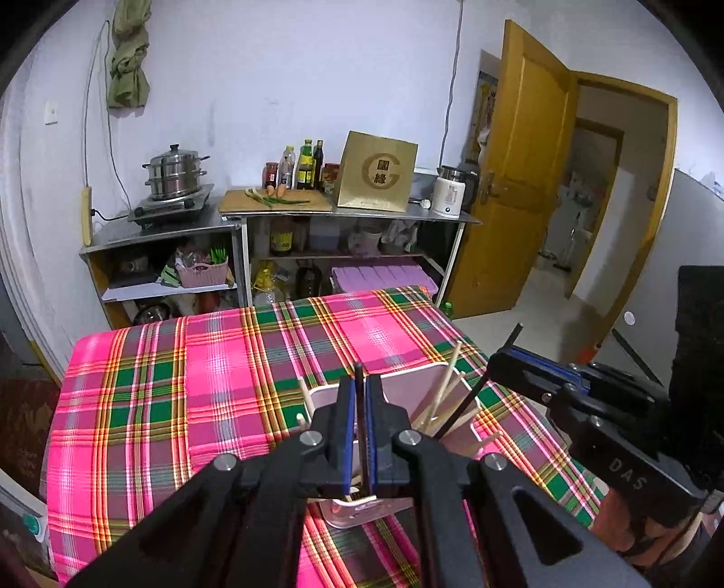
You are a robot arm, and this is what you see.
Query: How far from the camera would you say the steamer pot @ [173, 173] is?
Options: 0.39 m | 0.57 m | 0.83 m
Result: 0.83 m
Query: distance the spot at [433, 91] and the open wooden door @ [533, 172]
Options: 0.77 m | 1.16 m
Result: 0.77 m
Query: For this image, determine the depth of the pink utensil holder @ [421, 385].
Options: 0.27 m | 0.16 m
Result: 0.27 m
